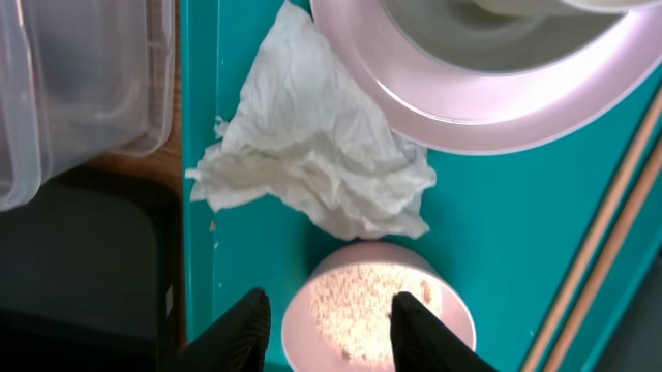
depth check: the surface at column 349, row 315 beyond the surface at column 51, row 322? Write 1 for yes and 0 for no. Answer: 0
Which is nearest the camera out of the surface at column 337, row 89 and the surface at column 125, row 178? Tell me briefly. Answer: The surface at column 337, row 89 is nearer the lens.
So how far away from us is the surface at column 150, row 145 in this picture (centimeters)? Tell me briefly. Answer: It's 22.4 cm away.
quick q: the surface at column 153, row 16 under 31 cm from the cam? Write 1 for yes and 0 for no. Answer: 1
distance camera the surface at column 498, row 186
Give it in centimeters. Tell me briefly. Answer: Approximately 21.7 cm.
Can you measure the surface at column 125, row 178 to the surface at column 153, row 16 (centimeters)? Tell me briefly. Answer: Straight line: 11.2 cm.
